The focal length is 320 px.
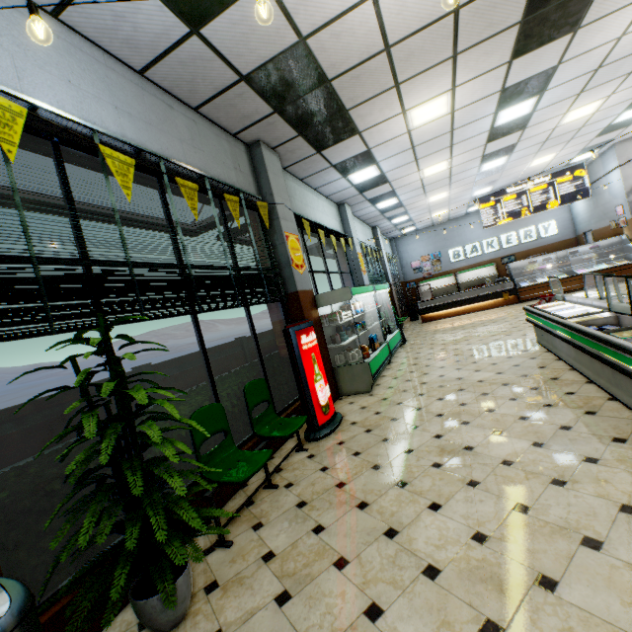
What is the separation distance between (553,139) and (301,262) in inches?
360

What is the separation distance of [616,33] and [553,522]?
756 centimetres

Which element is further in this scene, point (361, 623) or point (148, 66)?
point (148, 66)

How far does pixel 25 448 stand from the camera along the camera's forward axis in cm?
848

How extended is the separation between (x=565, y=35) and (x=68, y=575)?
8.88 meters

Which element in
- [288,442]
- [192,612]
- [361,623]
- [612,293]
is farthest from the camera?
[612,293]

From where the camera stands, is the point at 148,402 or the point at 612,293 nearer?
the point at 148,402

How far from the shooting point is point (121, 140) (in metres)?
3.11

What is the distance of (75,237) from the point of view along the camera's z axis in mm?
2533

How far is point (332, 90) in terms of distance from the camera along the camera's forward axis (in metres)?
4.84

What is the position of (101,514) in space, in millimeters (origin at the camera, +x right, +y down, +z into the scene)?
(-1323, 1226, 1946)

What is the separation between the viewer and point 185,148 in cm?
416

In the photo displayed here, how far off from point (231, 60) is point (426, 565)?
17.6 ft

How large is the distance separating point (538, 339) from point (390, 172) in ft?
18.4

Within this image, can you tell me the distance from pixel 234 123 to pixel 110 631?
597cm

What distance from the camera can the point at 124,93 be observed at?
3.46 m

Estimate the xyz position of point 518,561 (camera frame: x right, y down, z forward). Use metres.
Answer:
(1.25, 1.51, 1.94)

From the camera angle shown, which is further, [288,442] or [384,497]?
[288,442]

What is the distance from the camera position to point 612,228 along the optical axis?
12.9 m

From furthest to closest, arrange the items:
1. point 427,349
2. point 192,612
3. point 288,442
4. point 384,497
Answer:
point 427,349 → point 288,442 → point 384,497 → point 192,612

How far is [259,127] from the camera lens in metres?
5.30

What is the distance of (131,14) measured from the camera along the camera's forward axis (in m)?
3.04

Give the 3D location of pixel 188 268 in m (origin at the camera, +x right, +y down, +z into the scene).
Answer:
(-1.45, -0.54, 3.58)
